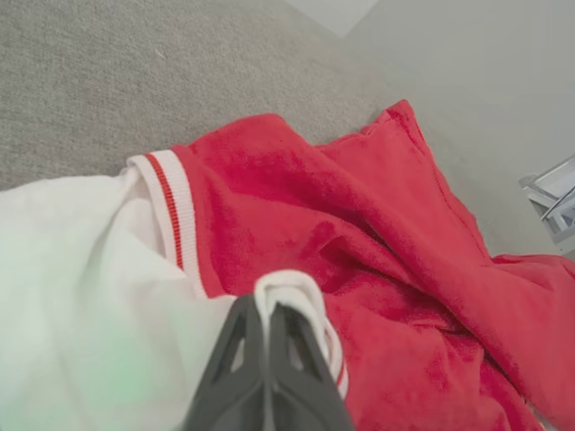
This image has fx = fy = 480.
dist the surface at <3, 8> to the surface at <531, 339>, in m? ~0.292 meters.
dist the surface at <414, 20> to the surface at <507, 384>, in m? ~0.672 meters.
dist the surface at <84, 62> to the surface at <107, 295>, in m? ~0.103 meters.
